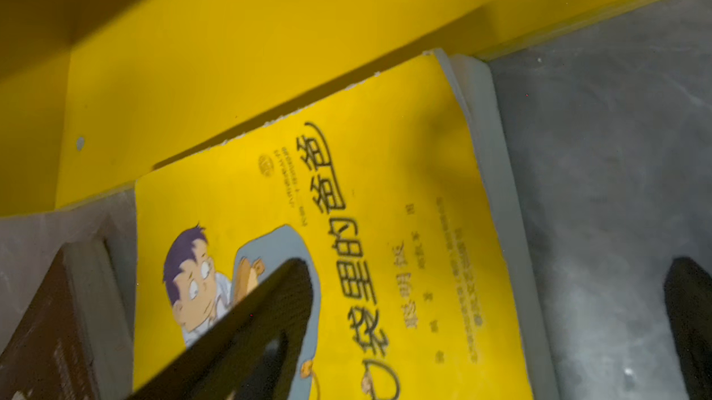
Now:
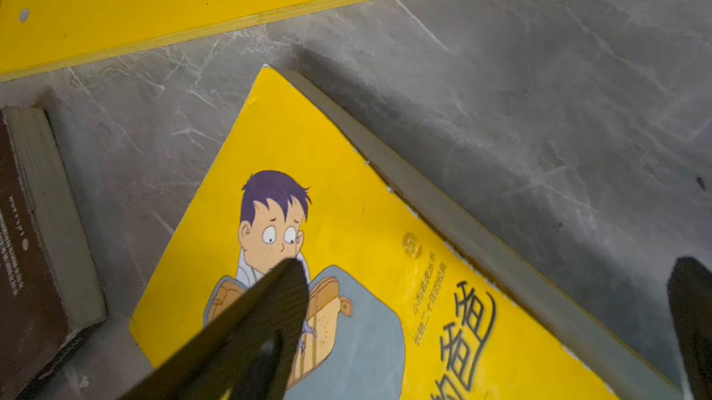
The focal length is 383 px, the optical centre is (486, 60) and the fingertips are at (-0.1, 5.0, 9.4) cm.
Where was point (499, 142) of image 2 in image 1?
[598, 270]
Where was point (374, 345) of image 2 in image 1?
out of view
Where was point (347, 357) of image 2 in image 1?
out of view
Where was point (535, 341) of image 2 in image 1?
out of view
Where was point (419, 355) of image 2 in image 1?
out of view
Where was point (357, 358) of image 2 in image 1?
out of view
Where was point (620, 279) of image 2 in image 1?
out of view
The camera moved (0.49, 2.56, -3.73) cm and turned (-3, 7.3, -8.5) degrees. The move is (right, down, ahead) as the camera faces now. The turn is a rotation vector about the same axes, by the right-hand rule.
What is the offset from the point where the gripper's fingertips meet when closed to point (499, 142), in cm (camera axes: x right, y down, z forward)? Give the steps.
Match in image 1: (598, 270)
Lens distortion: small
Corrected for the turn = (598, 270) rotated by (3, -7.3, 8.5) degrees = (516, 250)
Shift in y = 250 - 142 = 108 px
Pixels from centre = 250 - 60 = 190 px
Depth = (focal length * move down - pixels from centre * move ahead) / shift = (383 * 2.56 - 190 * (-3.73)) / 108 = (980.48 - (-708.7)) / 108 = 1689.18 / 108 = 15.6 cm
Right of the camera ~ 0.5 cm
Down from the camera ~ 3.1 cm
Offset = (right, down, depth) - fingertips = (0.5, 3.1, 15.6) - (-0.1, 5.0, 9.4) = (0.6, -1.9, 6.2) cm
Would closing now pinch that exact spot? no
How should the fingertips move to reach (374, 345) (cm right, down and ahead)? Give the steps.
Match in image 1: out of view, so can't triangulate
Depth by eye ~ 14.8 cm
Right of the camera ~ -4.3 cm
Down from the camera ~ 10.4 cm
Offset = (right, down, depth) - fingertips = (-4.3, 10.4, 14.8) - (-0.1, 5.0, 9.4) = (-4.2, 5.4, 5.4) cm
Would closing now pinch that exact spot? no
